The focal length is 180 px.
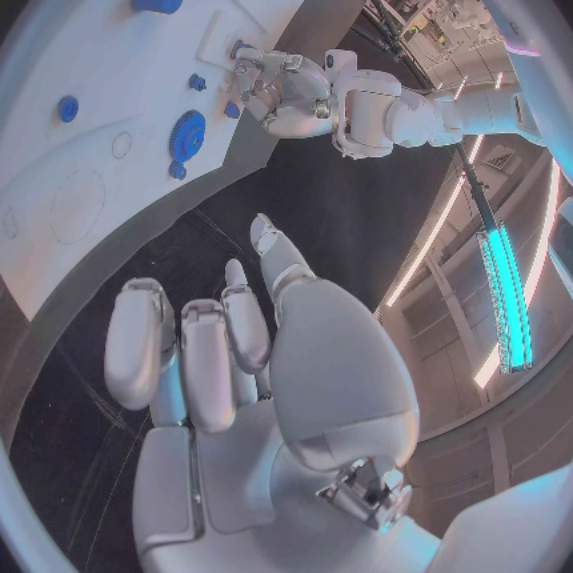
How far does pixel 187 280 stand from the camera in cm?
76.4

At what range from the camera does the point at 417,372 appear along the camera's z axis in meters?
2.113

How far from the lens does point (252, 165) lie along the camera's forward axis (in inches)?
22.96

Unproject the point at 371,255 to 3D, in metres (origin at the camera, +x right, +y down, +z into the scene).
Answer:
(0.603, -0.181, 1.191)

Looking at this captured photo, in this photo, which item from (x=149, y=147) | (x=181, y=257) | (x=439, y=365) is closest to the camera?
(x=149, y=147)

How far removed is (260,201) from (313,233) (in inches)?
14.37

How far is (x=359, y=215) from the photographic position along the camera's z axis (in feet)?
3.502

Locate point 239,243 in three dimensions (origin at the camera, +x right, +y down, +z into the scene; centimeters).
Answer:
(-27.4, -20.2, 101.1)

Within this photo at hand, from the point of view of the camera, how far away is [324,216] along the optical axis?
1.059 m

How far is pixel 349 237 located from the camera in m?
1.129

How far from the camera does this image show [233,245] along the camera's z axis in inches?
38.97

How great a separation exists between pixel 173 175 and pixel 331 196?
95.8 cm

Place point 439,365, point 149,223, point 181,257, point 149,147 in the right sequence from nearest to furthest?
point 149,147 → point 149,223 → point 181,257 → point 439,365

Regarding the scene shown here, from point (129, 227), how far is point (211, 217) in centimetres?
79.0

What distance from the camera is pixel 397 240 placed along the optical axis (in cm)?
115.4

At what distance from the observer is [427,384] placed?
79.69 inches

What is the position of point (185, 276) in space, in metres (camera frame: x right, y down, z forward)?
(-0.471, -0.039, 0.765)

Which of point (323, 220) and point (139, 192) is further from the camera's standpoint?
point (323, 220)

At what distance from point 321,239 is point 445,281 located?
219.4 cm

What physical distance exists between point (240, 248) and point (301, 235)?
0.380 meters

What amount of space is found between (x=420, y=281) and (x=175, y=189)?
140.99 inches

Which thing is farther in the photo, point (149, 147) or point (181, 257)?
point (181, 257)

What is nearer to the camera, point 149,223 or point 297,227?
point 149,223
